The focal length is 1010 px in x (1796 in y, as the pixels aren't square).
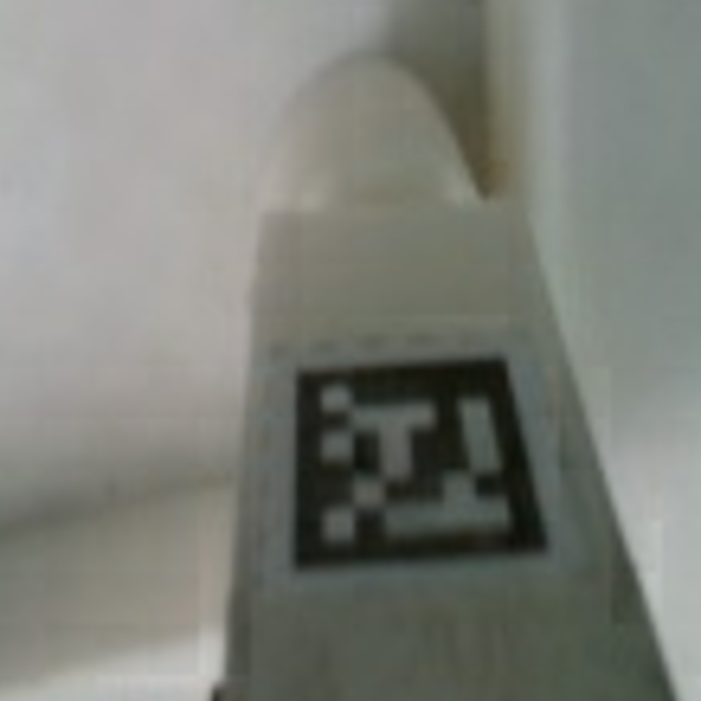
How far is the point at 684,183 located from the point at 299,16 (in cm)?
5.6

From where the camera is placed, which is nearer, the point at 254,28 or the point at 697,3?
the point at 697,3

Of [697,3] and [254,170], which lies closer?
[697,3]

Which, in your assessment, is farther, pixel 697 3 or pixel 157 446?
pixel 157 446

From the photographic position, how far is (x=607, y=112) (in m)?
0.13

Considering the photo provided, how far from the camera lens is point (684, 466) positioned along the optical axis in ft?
0.46

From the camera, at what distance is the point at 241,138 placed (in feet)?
0.50

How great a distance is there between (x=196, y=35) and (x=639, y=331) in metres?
0.07

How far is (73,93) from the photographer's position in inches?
5.80

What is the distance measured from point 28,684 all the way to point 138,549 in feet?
0.07

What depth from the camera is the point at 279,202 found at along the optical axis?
149 millimetres

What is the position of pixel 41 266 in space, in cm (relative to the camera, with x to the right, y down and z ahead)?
(-4.6, -0.7, 15.2)

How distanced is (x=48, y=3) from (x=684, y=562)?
100mm

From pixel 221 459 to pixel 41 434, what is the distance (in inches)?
1.08

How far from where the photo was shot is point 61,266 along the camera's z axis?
15.2 cm

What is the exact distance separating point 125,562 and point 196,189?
0.109 feet

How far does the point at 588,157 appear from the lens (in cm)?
13.1

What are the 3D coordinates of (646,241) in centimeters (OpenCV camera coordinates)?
(3.9, -0.8, 13.3)

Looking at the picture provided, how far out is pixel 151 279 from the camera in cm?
15.4

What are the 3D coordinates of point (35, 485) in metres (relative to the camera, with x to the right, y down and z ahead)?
(-0.049, 0.012, 0.158)

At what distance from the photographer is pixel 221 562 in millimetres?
151
